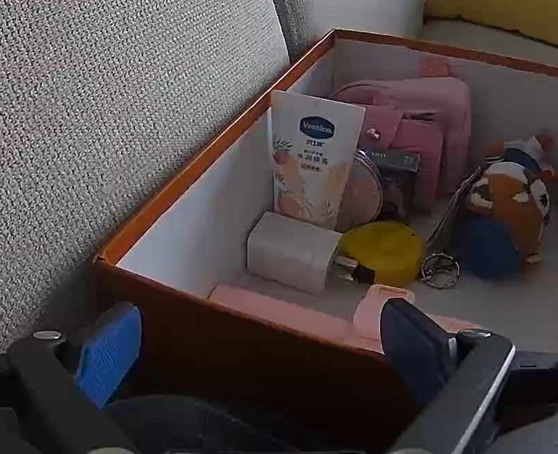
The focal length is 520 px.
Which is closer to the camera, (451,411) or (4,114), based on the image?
(451,411)

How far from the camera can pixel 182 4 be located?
0.291 m

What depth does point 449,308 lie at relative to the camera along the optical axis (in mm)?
306

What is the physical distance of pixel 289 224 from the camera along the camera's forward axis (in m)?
0.330

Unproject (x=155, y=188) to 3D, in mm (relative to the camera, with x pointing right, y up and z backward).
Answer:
(-66, 20, -274)

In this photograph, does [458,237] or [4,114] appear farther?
[458,237]

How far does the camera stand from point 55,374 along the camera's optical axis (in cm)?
8.3

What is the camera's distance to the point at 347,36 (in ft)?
1.252

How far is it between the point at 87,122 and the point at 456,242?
0.236 meters

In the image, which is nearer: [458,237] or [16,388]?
[16,388]

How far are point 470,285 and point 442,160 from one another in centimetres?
9.3

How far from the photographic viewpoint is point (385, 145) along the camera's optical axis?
35.2 cm

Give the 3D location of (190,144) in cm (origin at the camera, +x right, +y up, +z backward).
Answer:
(-5.1, 4.8, -29.9)

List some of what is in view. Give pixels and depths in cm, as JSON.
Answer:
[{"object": "plush keychain", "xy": [503, 217], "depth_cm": 31.2}, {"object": "Vaseline tube", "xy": [309, 162], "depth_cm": 31.5}, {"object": "yellow tape measure", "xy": [382, 251], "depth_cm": 32.3}, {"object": "pink pouch", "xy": [420, 128], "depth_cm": 35.3}, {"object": "white charger", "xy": [293, 251], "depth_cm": 31.1}]

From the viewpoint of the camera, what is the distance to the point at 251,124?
0.995 ft

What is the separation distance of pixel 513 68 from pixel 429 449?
34.7 cm

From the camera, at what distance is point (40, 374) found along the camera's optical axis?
82 millimetres

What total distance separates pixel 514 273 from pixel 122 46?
27.7 centimetres
